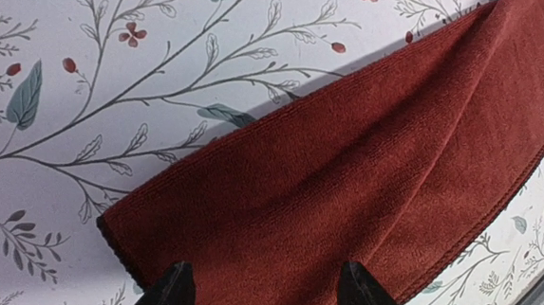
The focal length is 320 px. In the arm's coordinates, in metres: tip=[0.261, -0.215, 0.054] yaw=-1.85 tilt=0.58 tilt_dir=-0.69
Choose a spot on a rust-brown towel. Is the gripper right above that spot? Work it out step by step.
Rust-brown towel: at (384, 170)
Going straight down, the gripper lands at: (240, 236)
Gap right in the picture ≈ 0.072 m
Gap up in the picture ≈ 0.028 m
Picture right, in the arm's axes = (cos(yaw), sin(yaw)) = (cos(-1.85), sin(-1.85)) = (-0.276, -0.961)
Picture up, in the arm's axes = (-sin(yaw), cos(yaw)) = (0.961, -0.276)
Move = gap right × picture right + gap up × picture up = 0.072 × (-0.276, -0.961) + 0.028 × (0.961, -0.276) = (0.007, -0.077) m
Goal = tip + move = (0.261, -0.215) + (0.007, -0.077) = (0.268, -0.292) m
Length of the move = √(0.007² + (-0.077)²) = 0.077 m
Lined up (within 0.02 m)? 0.077 ≥ 0.02, so no
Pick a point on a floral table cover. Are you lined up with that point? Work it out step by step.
Floral table cover: at (140, 23)
Going straight down, the gripper lands at: (240, 236)
Gap right in the picture ≈ -0.047 m
Gap up in the picture ≈ 0.097 m
Picture right, in the arm's axes = (cos(yaw), sin(yaw)) = (cos(-1.85), sin(-1.85)) = (-0.276, -0.961)
Picture up, in the arm's axes = (-sin(yaw), cos(yaw)) = (0.961, -0.276)
Move = gap right × picture right + gap up × picture up = -0.047 × (-0.276, -0.961) + 0.097 × (0.961, -0.276) = (0.106, 0.018) m
Goal = tip + move = (0.261, -0.215) + (0.106, 0.018) = (0.367, -0.197) m
Length of the move = √(0.106² + 0.018²) = 0.108 m
Lined up (within 0.02 m)? 0.108 ≥ 0.02, so no
